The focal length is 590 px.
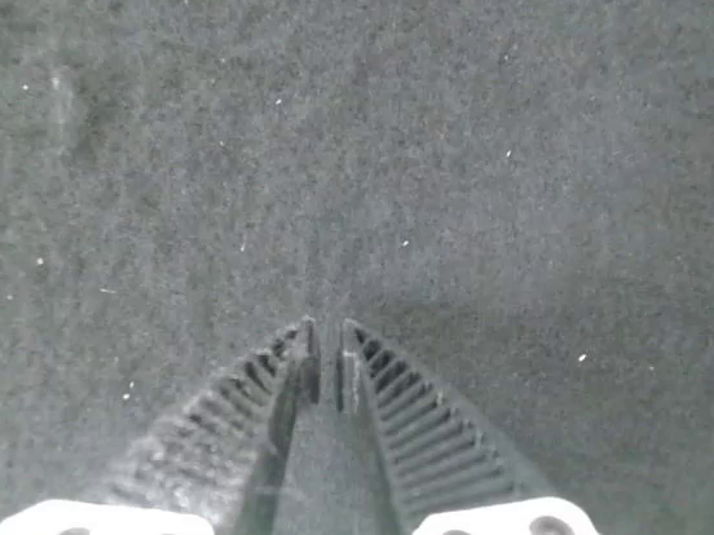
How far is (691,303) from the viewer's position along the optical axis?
0.13 meters

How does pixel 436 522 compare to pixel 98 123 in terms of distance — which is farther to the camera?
pixel 98 123

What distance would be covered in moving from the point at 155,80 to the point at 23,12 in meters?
0.04

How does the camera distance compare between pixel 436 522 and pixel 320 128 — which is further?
pixel 320 128

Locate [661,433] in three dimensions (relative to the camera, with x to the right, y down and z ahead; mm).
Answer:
(68, 37, 132)

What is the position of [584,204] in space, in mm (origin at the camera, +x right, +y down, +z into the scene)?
(53, -15, 136)

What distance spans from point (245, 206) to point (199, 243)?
1.4 centimetres

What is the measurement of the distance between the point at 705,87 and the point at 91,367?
0.526 ft

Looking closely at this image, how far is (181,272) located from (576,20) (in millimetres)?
114

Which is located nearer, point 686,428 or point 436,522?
point 436,522

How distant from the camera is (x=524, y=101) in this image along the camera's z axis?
141mm

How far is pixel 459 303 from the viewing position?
13.5 centimetres

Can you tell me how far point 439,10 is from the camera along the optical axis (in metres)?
0.15

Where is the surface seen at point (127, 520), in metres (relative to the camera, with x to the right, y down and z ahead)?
(-0.030, 0.033, 0.078)

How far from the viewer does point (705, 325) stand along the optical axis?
0.13 m

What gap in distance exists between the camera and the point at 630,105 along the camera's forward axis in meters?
0.14

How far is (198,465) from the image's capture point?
9.2 centimetres

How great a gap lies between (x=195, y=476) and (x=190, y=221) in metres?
0.07

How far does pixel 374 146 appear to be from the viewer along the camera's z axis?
5.47 inches

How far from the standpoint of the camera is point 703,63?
0.14 meters

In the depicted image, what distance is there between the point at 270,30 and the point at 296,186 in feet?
0.14
